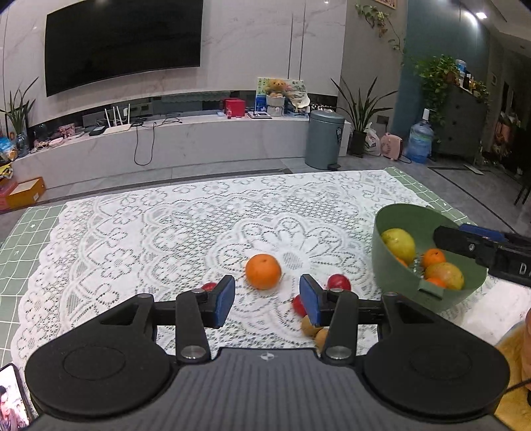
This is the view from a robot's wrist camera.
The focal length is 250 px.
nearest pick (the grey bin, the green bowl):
The green bowl.
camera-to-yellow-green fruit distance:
32.4 cm.
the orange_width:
4.8 cm.
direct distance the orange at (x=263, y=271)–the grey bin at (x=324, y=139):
154.2 cm.
